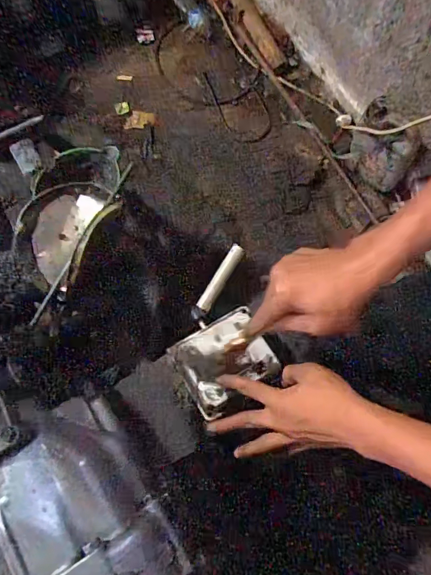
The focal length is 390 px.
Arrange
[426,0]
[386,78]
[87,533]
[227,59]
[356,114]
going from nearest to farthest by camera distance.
1. [87,533]
2. [426,0]
3. [386,78]
4. [356,114]
5. [227,59]

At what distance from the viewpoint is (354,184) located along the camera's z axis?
4.084ft

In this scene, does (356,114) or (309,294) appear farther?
(356,114)

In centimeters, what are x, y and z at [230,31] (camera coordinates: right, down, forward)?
(5.4, -92.2, 140.4)

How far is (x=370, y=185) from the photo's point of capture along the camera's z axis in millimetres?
1217

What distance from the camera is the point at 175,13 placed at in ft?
4.669

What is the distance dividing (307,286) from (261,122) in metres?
1.148

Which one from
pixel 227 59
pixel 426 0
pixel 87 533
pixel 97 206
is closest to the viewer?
pixel 87 533

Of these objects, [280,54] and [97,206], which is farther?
[280,54]

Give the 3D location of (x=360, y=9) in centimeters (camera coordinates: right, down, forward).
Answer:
(40.6, -77.5, 108.6)

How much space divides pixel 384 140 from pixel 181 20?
0.909 meters

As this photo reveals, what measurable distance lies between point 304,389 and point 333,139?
1.159 metres

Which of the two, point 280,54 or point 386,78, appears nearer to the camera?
point 386,78

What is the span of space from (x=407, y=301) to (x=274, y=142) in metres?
1.021

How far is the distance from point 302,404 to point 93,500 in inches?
8.91

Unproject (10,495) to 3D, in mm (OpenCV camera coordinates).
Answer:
(-192, 195, 366)

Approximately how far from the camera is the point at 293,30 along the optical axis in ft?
4.346

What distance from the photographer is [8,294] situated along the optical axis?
19.41 inches

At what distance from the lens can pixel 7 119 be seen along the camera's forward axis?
2.140 ft

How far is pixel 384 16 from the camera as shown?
1.026m

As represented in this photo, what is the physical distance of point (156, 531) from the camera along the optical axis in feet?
1.280

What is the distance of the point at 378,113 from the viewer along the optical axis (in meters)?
1.054

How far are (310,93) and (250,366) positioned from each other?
1.217 m
